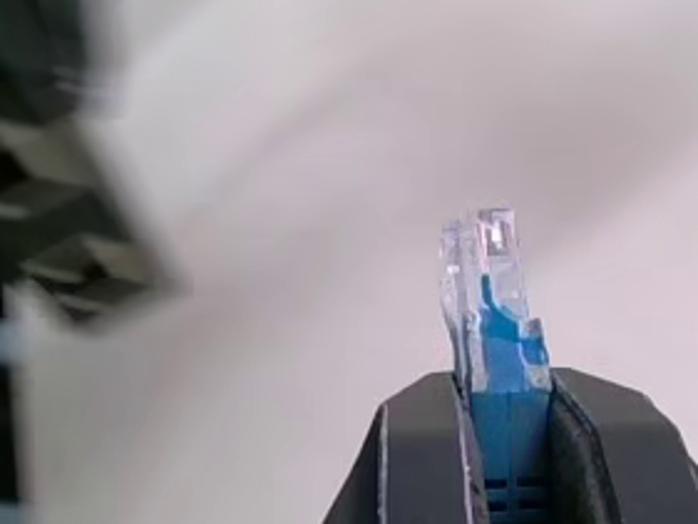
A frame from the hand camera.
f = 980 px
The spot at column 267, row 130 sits 317 millimeters from the camera.
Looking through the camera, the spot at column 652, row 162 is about 242 millimeters away.
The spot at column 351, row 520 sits 72 millimeters from the camera.
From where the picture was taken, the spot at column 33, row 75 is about 113 millimeters away.
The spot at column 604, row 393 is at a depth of 85 millimeters.
